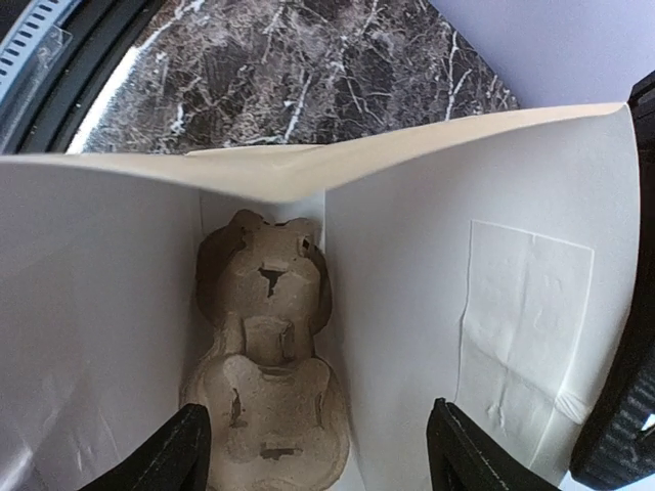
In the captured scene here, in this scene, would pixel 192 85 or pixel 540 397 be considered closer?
pixel 540 397

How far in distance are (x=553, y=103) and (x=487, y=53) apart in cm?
18.5

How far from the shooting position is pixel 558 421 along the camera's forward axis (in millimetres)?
69

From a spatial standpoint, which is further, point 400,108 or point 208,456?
point 400,108

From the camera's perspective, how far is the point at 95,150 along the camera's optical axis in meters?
0.266

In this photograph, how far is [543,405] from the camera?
75mm

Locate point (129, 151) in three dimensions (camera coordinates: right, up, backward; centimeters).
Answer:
(-17.3, 8.7, -28.2)

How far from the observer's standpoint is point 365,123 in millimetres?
400

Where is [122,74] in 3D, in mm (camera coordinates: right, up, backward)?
(-185, 163, -269)

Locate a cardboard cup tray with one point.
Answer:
(269, 347)

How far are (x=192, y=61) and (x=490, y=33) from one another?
1.657 feet

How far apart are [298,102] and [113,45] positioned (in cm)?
20.5

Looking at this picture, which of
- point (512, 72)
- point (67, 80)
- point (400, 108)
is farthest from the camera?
point (512, 72)

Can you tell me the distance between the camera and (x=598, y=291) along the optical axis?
65mm

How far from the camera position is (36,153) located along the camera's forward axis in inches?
9.34

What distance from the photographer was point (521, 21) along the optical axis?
432mm

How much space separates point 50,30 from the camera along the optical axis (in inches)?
8.80

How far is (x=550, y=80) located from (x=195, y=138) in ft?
2.078
